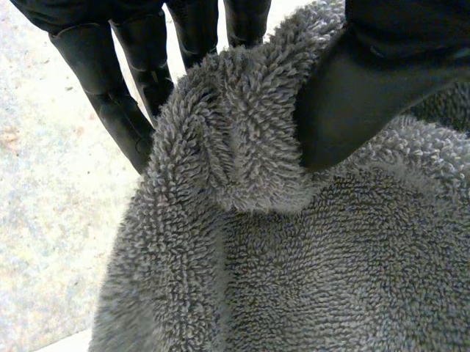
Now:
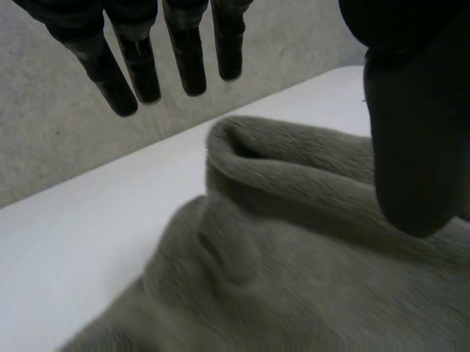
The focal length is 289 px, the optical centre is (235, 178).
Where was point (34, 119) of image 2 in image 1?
[57, 270]
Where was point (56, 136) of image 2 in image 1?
[73, 287]
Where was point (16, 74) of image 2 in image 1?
[53, 227]
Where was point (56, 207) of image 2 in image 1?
out of view
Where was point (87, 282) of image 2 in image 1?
out of view
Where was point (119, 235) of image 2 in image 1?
out of view
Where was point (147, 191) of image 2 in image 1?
out of view
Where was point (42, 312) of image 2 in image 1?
out of view
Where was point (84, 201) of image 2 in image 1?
out of view
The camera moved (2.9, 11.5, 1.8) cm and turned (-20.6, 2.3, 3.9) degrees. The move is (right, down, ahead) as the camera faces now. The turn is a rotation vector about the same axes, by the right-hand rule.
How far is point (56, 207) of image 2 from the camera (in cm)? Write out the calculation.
In image 1: out of view, so can't triangulate
Depth ≈ 52.5 cm
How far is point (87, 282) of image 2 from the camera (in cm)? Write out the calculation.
In image 1: out of view, so can't triangulate
Depth ≈ 32.7 cm
